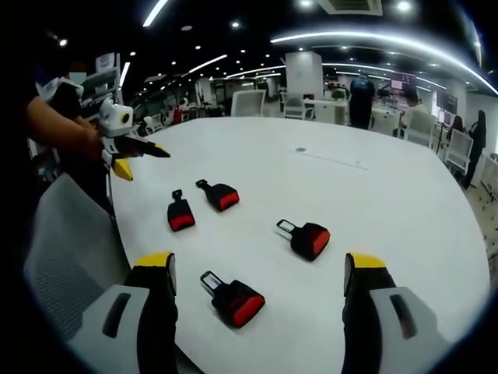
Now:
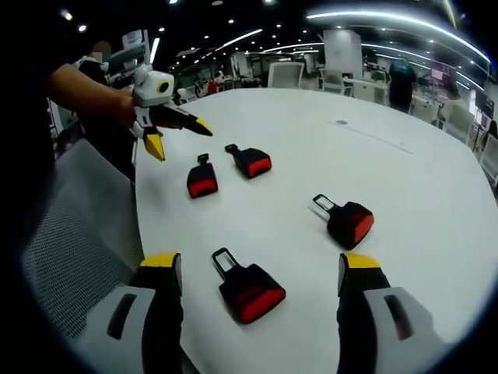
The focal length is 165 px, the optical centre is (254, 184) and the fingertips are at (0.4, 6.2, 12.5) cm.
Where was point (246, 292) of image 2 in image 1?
[234, 301]
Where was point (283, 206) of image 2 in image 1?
[252, 232]
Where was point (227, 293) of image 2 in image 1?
[218, 304]
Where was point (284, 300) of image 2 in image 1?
[265, 305]
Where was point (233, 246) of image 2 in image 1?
[216, 269]
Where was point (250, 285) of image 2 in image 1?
[235, 296]
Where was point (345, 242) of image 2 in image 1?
[308, 256]
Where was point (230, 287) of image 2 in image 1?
[220, 299]
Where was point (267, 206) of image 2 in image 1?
[239, 233]
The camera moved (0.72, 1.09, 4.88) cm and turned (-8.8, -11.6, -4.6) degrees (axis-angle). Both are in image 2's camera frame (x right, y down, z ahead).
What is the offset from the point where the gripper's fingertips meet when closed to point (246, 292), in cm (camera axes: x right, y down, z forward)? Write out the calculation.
Match in image 1: (234, 301)
Lens distortion: too large to triangulate
Depth by eye ≈ 12.8 cm
Right of the camera ≈ -0.8 cm
Down from the camera ≈ 10.0 cm
From the fingertips = (right, down, depth) − fingertips = (-0.8, 10.0, 12.8) − (0.4, 6.2, 12.5) = (-1.2, 3.8, 0.3) cm
Between the fingers? no
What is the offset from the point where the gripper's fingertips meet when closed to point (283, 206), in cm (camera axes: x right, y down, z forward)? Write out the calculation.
Match in image 1: (252, 232)
Lens distortion: small
With the camera's turn undone = (252, 232) rotated by (8.8, 11.6, 4.6) degrees = (283, 207)
Disparity in y = 207 − 206 = 1 px, too small to triangulate
Depth by eye ≈ 24.1 cm
Right of the camera = (x − centre x) × depth ÷ focal length = (283 − 254) × 24.1 ÷ 165 = 4.2 cm
Down from the camera = (y − centre y) × depth ÷ focal length = (206 − 184) × 24.1 ÷ 165 = 3.2 cm
From the fingertips = (right, down, depth) − fingertips = (4.2, 3.2, 24.1) − (0.4, 6.2, 12.5) = (3.8, -3.0, 11.6) cm
Between the fingers? no
